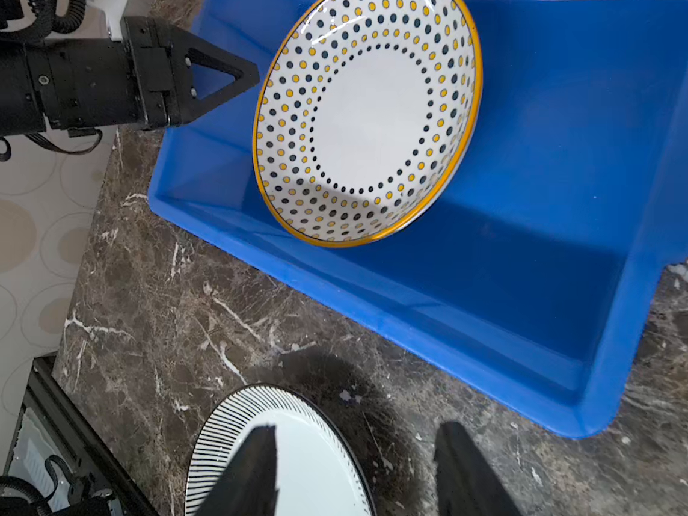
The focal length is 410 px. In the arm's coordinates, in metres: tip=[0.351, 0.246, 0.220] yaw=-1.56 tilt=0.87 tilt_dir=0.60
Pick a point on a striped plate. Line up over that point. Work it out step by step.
Striped plate: pixel (316, 482)
Spot straight below the gripper: (485, 379)
Error right in the image ≈ -0.165 m
Error up in the image ≈ -0.095 m
Image right, in the arm's axes = (cos(yaw), sin(yaw)) = (cos(-1.56), sin(-1.56)) = (0.011, -1.000)
Image up, in the arm's axes = (-sin(yaw), cos(yaw)) = (1.000, 0.011)
Move = error right × image right + error up × image up = -0.165 × (0.011, -1.000) + (-0.095) × (1.000, 0.011) = (-0.097, 0.164) m
Goal = tip + move = (0.351, 0.246) + (-0.097, 0.164) = (0.254, 0.410) m
Distance to move = √((-0.097)² + 0.164²) = 0.191 m
Already lined up (within 0.02 m)? 0.191 ≥ 0.02, so no
